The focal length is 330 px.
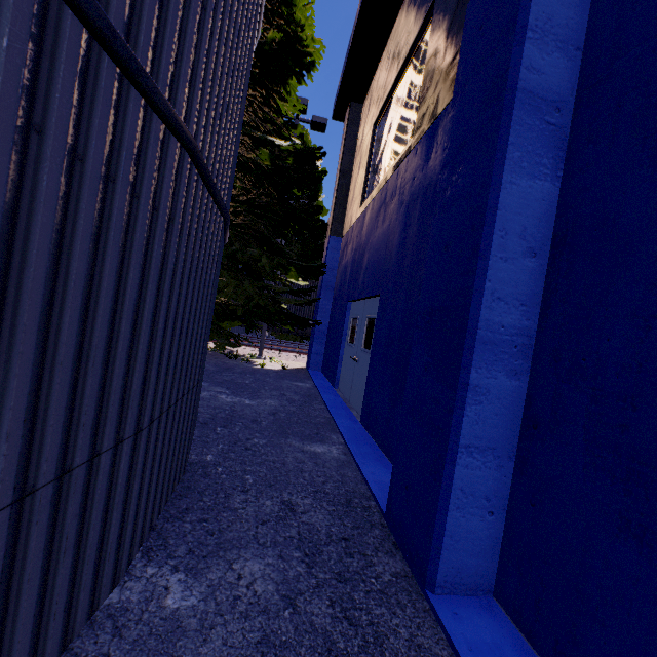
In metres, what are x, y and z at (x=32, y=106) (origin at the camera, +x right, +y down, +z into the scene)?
(-0.94, -0.71, 1.04)

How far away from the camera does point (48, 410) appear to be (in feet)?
4.26

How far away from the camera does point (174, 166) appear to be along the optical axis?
1924 mm

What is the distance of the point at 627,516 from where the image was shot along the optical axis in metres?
1.61

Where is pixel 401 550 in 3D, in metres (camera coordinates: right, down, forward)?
(0.62, 1.88, 2.78)

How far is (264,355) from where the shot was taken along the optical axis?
14.2 metres

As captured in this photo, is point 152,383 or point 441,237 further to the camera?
point 441,237

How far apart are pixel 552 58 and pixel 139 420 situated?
3.67 meters

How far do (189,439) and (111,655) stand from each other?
193cm

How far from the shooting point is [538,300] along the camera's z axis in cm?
235

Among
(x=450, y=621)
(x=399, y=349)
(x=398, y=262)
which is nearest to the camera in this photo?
(x=450, y=621)

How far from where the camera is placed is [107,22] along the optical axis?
4.01ft

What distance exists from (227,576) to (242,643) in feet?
1.60

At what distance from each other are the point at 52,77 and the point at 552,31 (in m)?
3.03

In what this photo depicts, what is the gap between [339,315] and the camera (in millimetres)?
10289

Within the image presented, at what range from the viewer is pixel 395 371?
4.89m

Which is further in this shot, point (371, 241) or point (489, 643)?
point (371, 241)

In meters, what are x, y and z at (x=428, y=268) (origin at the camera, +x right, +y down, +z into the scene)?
(0.95, -0.57, 3.12)

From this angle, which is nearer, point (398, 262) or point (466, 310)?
point (466, 310)

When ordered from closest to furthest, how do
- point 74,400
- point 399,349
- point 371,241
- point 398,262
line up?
point 74,400
point 399,349
point 398,262
point 371,241

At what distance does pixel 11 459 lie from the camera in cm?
117

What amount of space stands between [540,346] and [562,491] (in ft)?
3.00

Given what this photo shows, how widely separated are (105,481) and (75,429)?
1.52 ft
